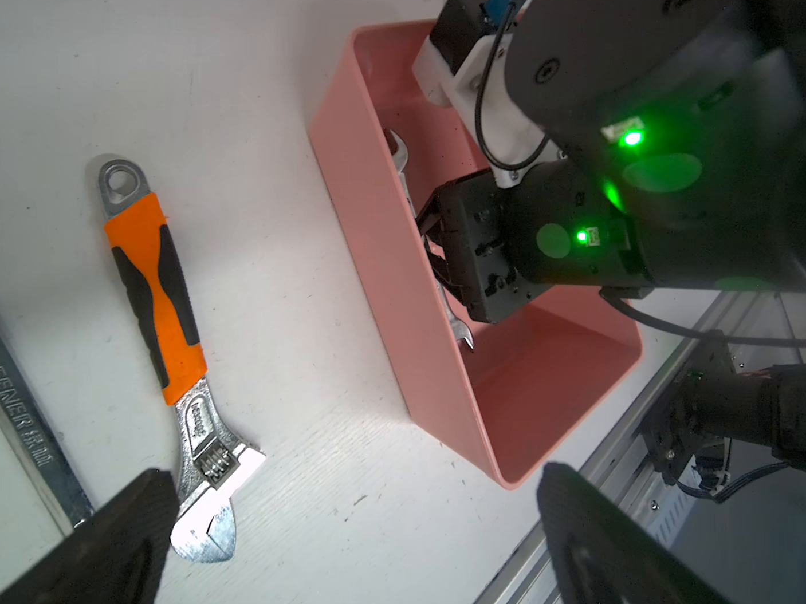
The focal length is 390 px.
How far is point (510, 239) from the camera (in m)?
0.206
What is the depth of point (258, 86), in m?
0.247
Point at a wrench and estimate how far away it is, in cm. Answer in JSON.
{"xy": [219, 460], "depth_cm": 20.4}
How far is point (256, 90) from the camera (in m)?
0.246
